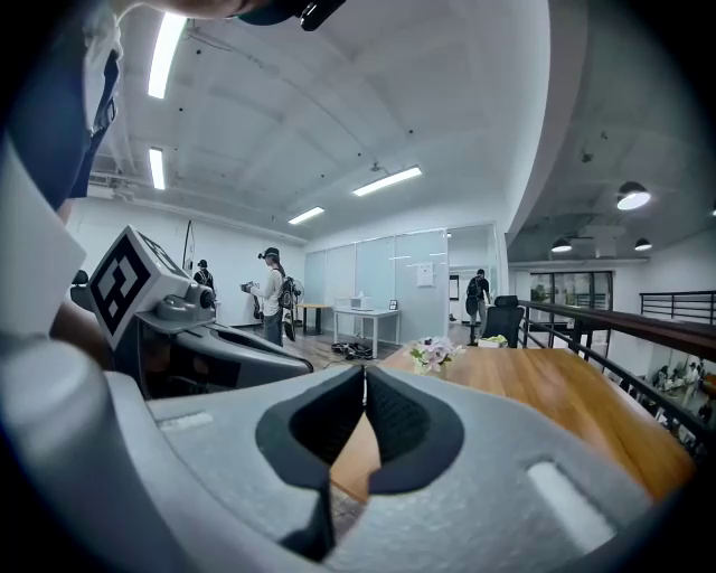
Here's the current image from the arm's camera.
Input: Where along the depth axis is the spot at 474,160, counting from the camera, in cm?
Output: Close to 233.9 cm.
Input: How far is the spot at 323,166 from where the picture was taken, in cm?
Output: I'd say 301.3 cm.
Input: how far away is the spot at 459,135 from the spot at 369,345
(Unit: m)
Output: Best guess: 4.106 m.
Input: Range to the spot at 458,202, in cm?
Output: Close to 293.9 cm.
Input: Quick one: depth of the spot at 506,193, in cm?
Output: 217.6 cm, roughly.
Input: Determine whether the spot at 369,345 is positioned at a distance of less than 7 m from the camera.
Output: Yes
